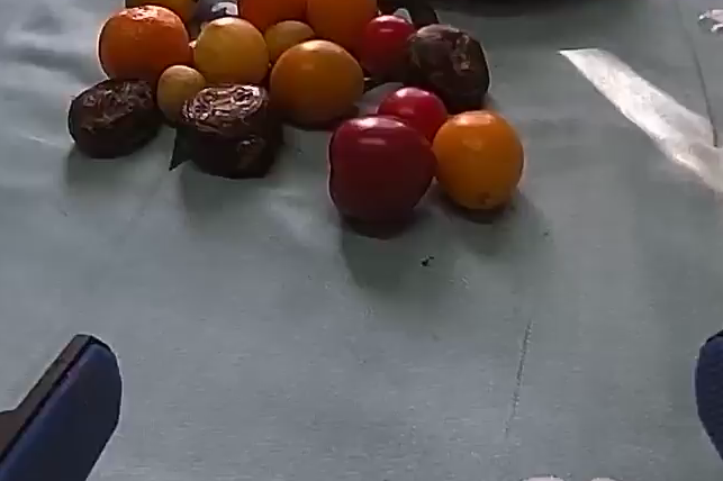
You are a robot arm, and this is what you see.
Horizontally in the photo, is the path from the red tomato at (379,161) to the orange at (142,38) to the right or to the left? left
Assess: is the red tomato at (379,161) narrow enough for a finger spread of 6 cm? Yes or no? Yes
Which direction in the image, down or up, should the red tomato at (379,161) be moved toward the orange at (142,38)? up
